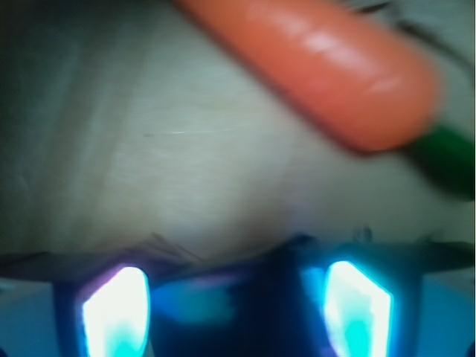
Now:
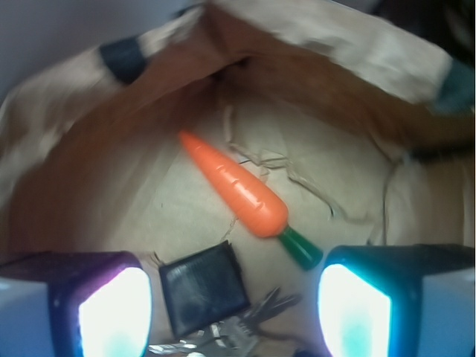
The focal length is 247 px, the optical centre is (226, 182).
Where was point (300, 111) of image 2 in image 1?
out of view
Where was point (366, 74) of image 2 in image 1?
out of view
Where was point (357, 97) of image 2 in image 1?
out of view
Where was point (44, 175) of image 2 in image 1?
out of view
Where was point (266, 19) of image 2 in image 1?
out of view
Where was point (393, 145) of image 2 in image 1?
out of view
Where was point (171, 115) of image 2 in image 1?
out of view
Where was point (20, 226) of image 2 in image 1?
out of view
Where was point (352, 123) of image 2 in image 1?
out of view
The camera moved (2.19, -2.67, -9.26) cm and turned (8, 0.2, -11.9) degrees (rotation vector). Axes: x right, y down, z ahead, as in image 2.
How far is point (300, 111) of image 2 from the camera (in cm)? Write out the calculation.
Match in image 1: out of view, so can't triangulate
Estimated depth ≈ 18.8 cm
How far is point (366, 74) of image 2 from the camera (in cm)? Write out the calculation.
Match in image 1: out of view, so can't triangulate
Estimated depth ≈ 9.1 cm
